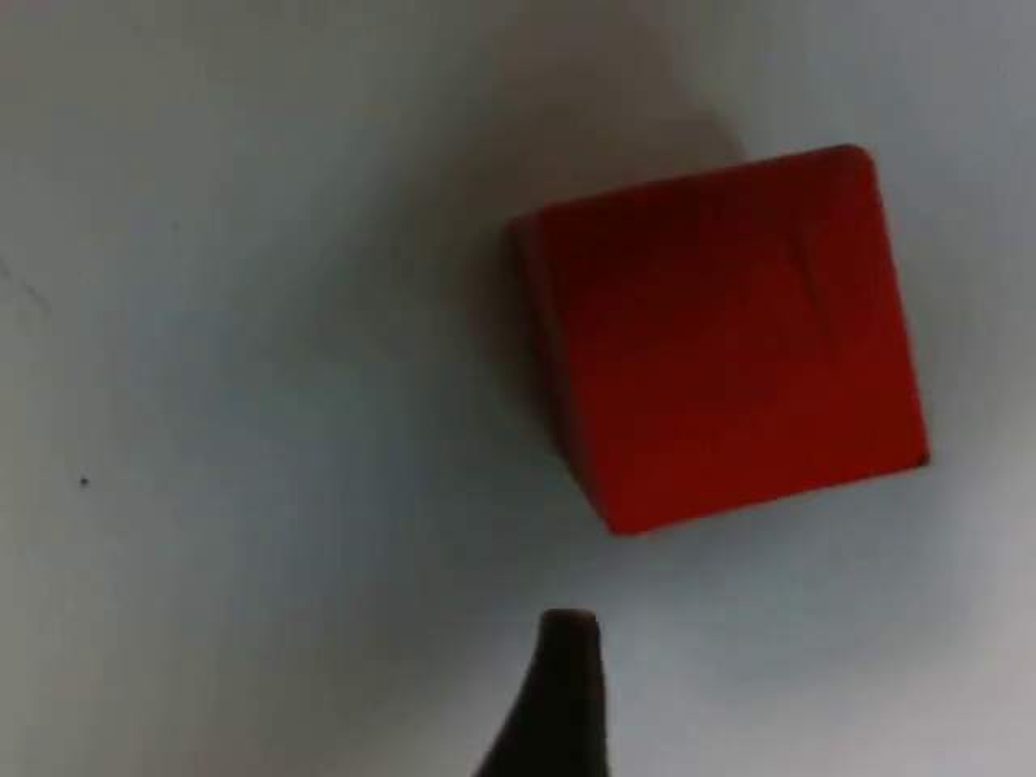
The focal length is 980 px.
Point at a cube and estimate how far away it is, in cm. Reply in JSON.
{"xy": [721, 331], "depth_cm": 14.1}
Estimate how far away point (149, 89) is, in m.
0.180
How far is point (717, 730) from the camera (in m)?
0.203
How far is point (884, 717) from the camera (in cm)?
20.6
